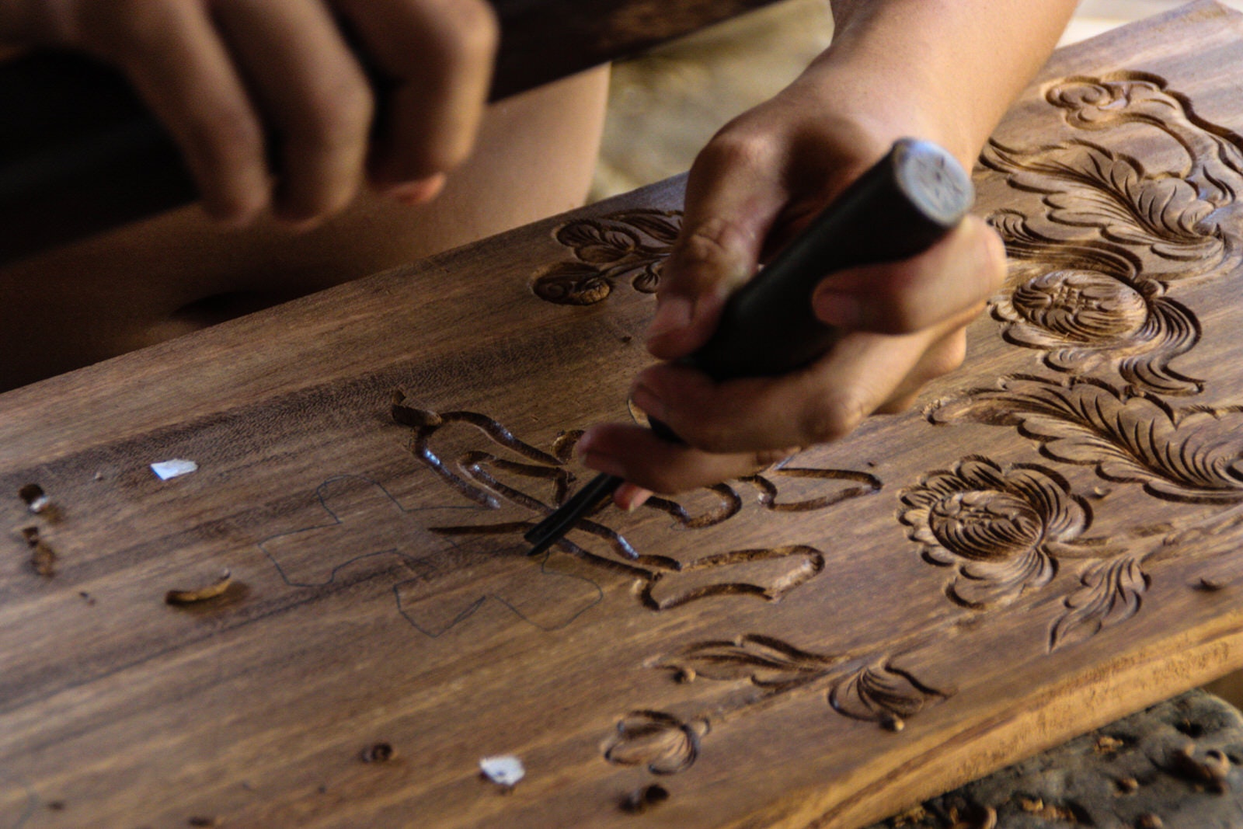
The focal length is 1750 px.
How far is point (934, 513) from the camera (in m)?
0.63
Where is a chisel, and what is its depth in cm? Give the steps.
Location: (792, 280)
Opposite edges: (531, 548), (948, 153)
Size in pixels = sqrt((948 - 531)**2 + (548 - 153)**2) = 574 px
Real size ~ 16.0 cm
Depth = focal length * real size / size in pixels = 1750 * 16.0 / 574 = 48.8 cm
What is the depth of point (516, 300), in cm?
71.9
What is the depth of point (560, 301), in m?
0.72
